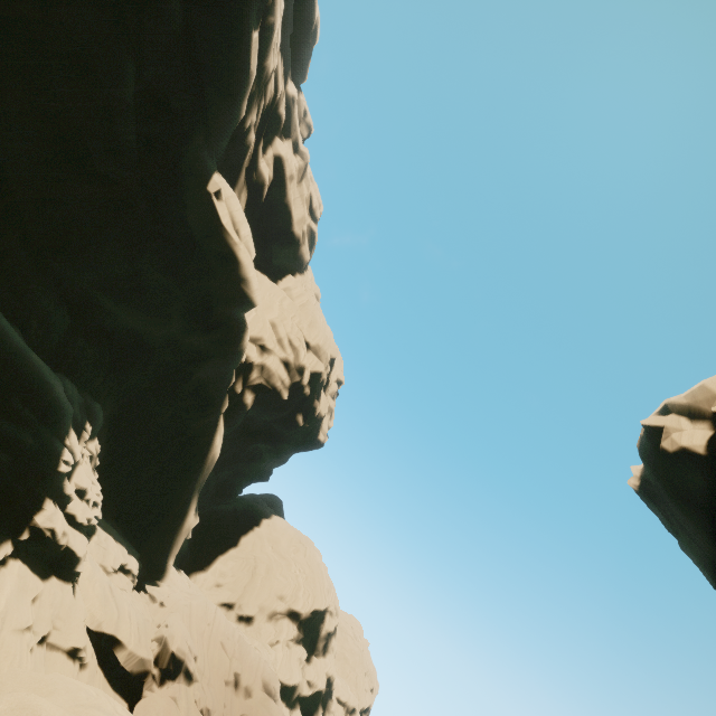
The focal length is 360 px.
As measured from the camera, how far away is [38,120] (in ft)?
41.4

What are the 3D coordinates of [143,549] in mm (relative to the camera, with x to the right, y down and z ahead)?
(-13250, 11866, 22141)

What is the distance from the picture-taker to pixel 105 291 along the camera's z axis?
17859mm

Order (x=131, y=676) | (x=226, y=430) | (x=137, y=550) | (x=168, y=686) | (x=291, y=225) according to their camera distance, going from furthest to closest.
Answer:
(x=291, y=225)
(x=226, y=430)
(x=137, y=550)
(x=168, y=686)
(x=131, y=676)

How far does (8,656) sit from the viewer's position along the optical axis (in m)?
9.17

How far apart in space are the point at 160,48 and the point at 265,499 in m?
50.6

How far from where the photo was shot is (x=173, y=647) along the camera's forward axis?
1575 cm

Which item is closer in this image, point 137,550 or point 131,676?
point 131,676

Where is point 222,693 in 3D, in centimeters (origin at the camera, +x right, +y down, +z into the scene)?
(-739, 1822, 1947)

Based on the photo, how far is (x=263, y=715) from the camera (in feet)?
70.8

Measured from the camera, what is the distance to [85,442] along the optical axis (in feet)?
50.9

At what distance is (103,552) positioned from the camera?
16.7m

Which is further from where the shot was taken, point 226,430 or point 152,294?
point 226,430

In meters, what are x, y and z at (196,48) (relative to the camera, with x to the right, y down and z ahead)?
(-7.91, -15.13, 17.52)

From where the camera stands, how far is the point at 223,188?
21156 mm

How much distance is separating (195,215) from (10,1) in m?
9.58

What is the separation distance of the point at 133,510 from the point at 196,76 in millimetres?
24335

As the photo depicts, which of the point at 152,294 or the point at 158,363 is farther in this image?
the point at 158,363

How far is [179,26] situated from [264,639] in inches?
1546

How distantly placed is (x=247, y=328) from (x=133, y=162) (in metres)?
10.9

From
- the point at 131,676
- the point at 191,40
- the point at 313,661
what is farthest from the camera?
the point at 313,661

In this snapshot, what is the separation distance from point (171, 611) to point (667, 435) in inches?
968

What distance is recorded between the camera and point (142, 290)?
19.1 metres
